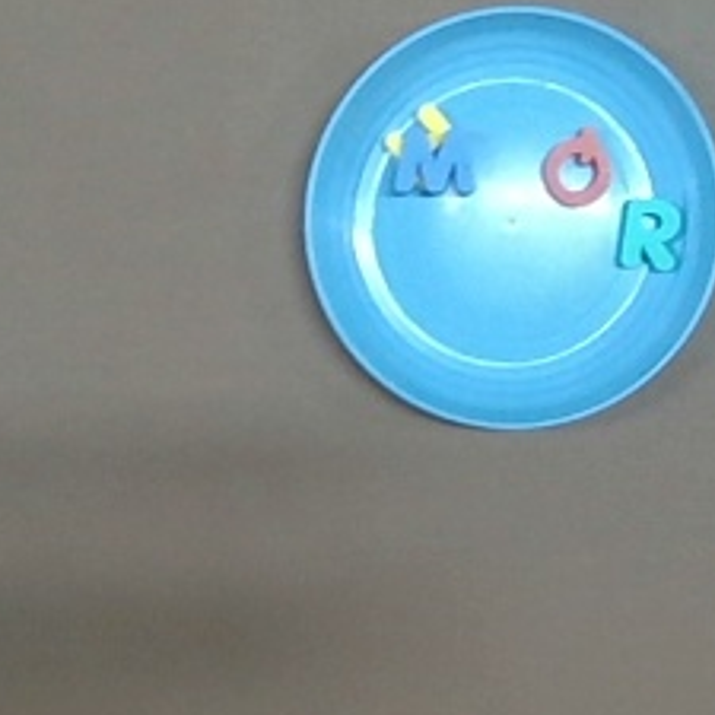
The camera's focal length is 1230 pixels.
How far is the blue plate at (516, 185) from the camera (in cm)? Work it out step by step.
Physical size ≈ 19.8 cm
Edge pixels: (516, 7), (516, 427)
Size in the image = 427 − 7 = 420 px
Distance from the camera = focal length × physical size / size in the image = 1230 × 19.8 / 420 = 58.0 cm
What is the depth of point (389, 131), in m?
0.59
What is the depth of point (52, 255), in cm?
61.8
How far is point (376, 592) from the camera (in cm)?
63.0
